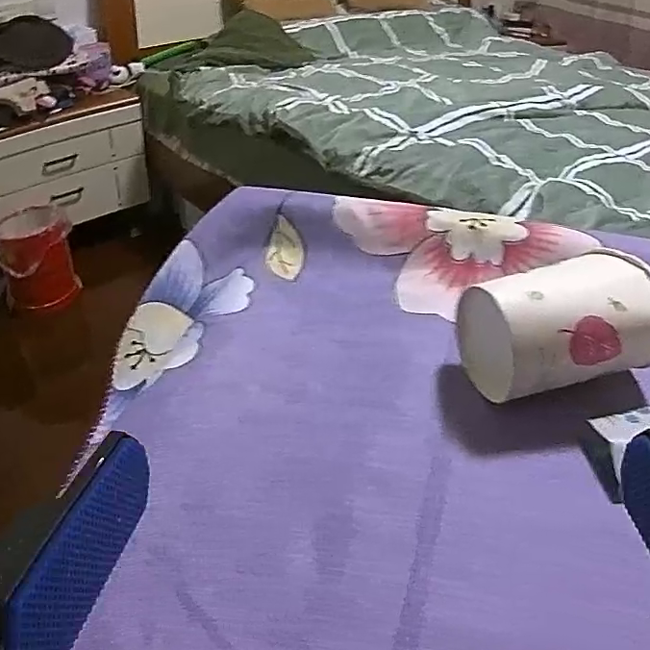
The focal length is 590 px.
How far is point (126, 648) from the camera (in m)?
0.149
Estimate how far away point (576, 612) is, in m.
0.169
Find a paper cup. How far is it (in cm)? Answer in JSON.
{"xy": [562, 324], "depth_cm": 23.6}
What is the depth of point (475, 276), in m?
0.343
